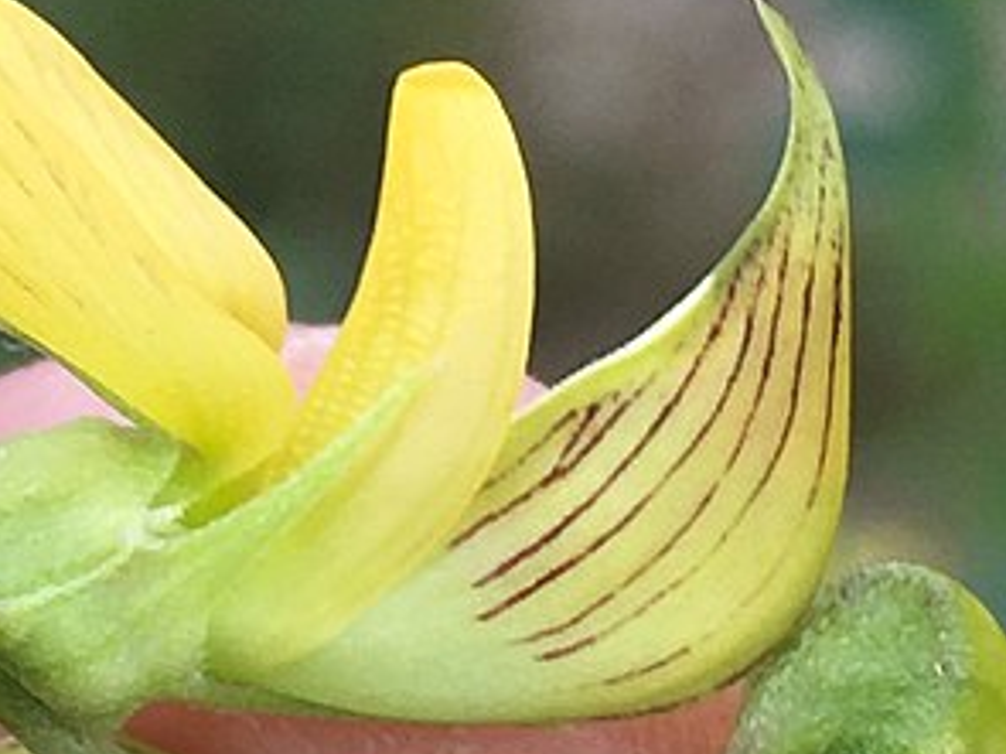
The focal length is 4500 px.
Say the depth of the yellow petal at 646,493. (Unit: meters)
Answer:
0.096 meters
